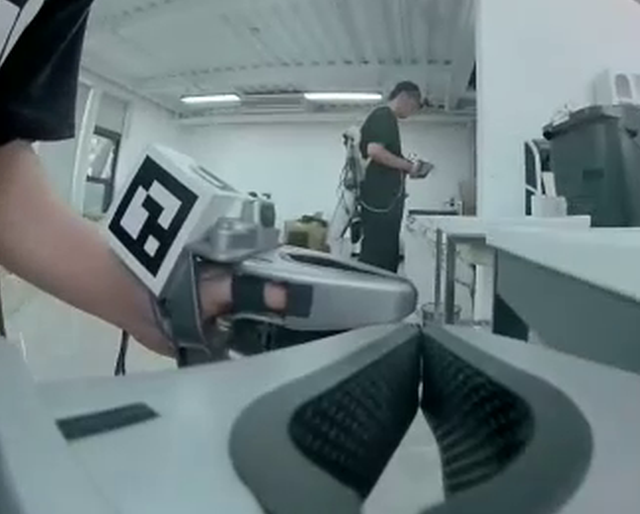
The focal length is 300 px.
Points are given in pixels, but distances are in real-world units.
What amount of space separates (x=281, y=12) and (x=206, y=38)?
3.498 feet

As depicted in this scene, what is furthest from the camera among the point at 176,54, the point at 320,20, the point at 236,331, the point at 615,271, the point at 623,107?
the point at 176,54

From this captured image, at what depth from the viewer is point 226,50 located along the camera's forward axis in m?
3.177

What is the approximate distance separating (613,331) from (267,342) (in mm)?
221

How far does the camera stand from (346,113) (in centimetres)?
440.5

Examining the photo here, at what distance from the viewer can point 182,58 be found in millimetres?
3399

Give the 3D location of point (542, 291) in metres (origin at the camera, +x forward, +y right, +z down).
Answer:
(0.254, 0.219, 0.048)

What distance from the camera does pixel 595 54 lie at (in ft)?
4.953

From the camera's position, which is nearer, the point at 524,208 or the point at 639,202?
the point at 639,202

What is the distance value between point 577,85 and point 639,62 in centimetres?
102.8

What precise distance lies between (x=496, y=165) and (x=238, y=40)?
3.176 m

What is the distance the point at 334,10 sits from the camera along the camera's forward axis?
226.2 centimetres

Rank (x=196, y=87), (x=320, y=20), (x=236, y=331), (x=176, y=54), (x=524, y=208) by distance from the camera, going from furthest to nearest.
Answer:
1. (x=196, y=87)
2. (x=176, y=54)
3. (x=320, y=20)
4. (x=524, y=208)
5. (x=236, y=331)

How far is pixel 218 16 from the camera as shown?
2505mm

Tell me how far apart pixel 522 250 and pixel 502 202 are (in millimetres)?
1363

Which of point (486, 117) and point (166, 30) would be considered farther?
point (166, 30)

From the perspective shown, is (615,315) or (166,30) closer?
(615,315)

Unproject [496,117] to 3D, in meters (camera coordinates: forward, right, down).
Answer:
(1.371, 0.985, -0.785)

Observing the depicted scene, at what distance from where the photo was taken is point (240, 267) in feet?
0.639

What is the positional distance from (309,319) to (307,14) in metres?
3.190

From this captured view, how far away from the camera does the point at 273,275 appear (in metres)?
0.191

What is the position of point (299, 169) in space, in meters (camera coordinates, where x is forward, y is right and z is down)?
(4.743, -0.368, -1.362)

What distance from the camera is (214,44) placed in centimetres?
305.7
